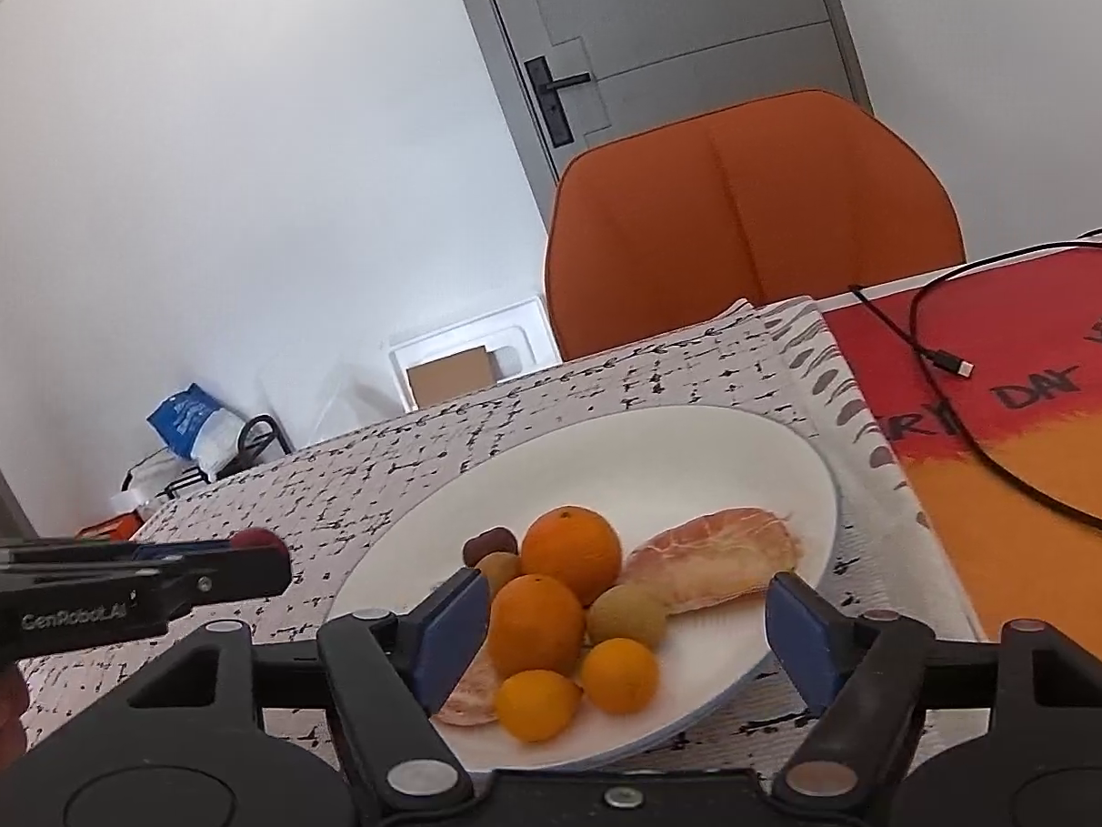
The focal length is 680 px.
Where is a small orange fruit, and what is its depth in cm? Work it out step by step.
Position in the image: (571, 543)
Opposite edges: (530, 526), (618, 574)
Apparent span = √((618 - 530)² + (574 - 526)²) = 100 px
Actual span ≈ 3.9 cm
Depth = focal length · actual span / apparent span = 680 · 3.9 / 100 = 26.5 cm
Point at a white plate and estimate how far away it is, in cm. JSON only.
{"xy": [652, 469], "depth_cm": 31.3}
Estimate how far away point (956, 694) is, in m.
0.081
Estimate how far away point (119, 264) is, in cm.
173.2
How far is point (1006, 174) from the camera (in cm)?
99.0
